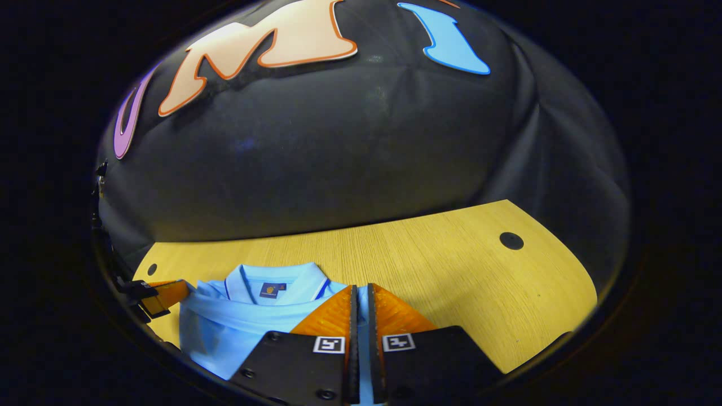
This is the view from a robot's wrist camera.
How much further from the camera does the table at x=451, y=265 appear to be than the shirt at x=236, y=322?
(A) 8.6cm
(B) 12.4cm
(A) 8.6cm
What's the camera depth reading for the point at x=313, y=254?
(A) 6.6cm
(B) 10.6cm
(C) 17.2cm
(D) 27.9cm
(D) 27.9cm
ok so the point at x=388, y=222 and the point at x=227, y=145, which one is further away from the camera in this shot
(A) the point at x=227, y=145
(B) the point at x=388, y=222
(B) the point at x=388, y=222
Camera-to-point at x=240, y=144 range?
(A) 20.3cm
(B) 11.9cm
(A) 20.3cm
